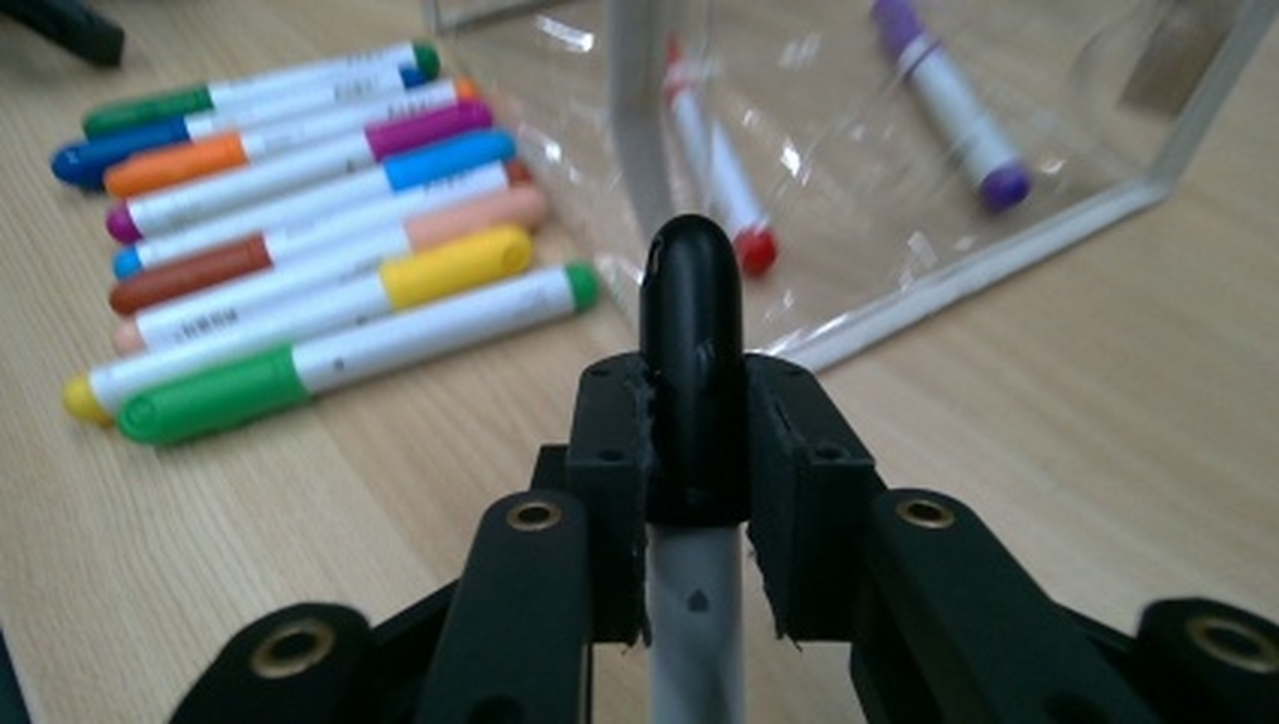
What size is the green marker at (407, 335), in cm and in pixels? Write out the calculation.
Real size ≈ 13.3 cm
Edges: (122, 431), (592, 274)
Size in the image = √((592 - 122)² + (431 - 274)²) = 496 px
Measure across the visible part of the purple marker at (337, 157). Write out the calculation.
Real size ≈ 13.5 cm
Edges: (107, 228), (491, 111)
Size in the image = √((491 - 107)² + (228 - 111)²) = 401 px
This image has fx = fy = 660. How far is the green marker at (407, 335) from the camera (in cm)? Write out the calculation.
Distance = focal length × real size / size in the image = 660 × 13.3 / 496 = 17.7 cm
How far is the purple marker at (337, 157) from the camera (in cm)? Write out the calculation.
Distance = focal length × real size / size in the image = 660 × 13.5 / 401 = 22.2 cm
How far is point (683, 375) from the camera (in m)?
0.095
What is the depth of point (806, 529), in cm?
7.3
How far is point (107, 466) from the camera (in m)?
0.179
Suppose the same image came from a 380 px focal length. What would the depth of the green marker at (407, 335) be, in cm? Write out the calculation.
Distance = focal length × real size / size in the image = 380 × 13.3 / 496 = 10.2 cm
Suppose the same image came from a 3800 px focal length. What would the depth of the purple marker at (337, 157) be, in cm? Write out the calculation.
Distance = focal length × real size / size in the image = 3800 × 13.5 / 401 = 127.9 cm
